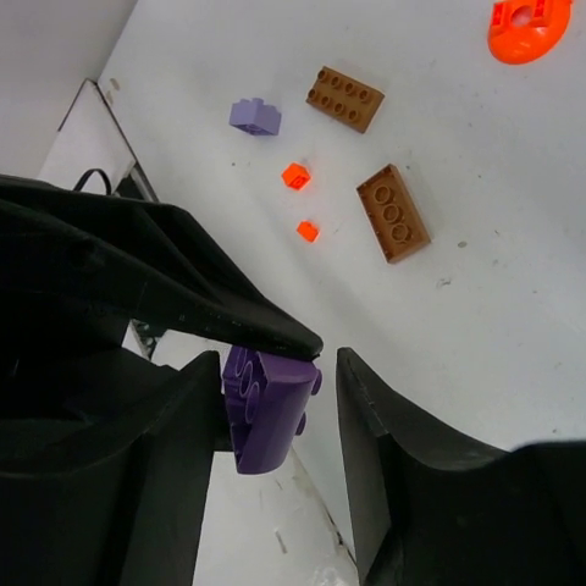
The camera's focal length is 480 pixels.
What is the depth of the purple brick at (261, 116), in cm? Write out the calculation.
Physical size ≈ 4.3 cm
Opposite edges: (230, 116), (280, 116)
Size in the image = 280 - 230 = 50 px
Distance = focal length × physical size / size in the image = 480 × 4.3 / 50 = 41.3 cm
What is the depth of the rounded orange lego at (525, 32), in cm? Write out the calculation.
Physical size ≈ 4.3 cm
Opposite edges: (488, 32), (564, 32)
Size in the image = 564 - 488 = 76 px
Distance = focal length × physical size / size in the image = 480 × 4.3 / 76 = 27.2 cm
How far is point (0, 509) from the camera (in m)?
0.04
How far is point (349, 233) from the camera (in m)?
0.37
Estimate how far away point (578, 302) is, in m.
0.27
